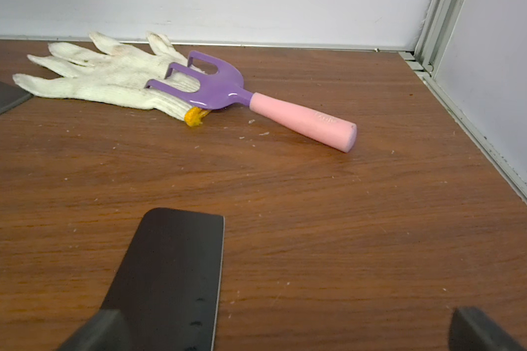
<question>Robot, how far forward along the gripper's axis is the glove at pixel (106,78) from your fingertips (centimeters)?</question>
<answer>The gripper's remaining advance to be level with the glove at pixel (106,78) is 27.7 centimeters.</answer>
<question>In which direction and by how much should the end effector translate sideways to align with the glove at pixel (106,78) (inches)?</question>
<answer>The left/right displacement of the glove at pixel (106,78) relative to the tool tip is 7.0 inches to the left.</answer>
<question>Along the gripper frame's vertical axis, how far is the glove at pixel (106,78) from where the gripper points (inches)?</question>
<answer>The gripper's vertical error to the glove at pixel (106,78), expressed in its own frame, is 1.1 inches down.</answer>
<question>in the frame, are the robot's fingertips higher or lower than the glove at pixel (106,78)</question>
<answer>The robot's fingertips are lower in the frame.</answer>
